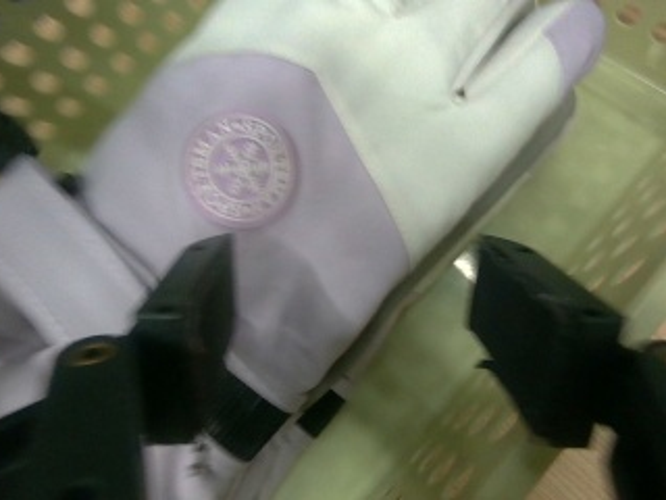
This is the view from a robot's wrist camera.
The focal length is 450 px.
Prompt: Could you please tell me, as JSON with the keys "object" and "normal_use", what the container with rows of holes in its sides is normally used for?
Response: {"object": "plastic basket", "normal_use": "holding and carrying items"}

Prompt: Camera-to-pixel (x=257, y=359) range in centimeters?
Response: 9.8

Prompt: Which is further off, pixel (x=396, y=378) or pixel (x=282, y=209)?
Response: pixel (x=396, y=378)

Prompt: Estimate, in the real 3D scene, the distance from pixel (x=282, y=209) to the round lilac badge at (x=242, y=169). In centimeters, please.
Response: 1.2

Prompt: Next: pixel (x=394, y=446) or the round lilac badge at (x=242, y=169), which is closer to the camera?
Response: round lilac badge at (x=242, y=169)

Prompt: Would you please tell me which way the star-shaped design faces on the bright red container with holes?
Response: The container with holes is actually yellowish green rather than bright red, and no star-shaped design can be seen on it.

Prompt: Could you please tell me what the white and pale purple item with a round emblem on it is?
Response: It is a glove.

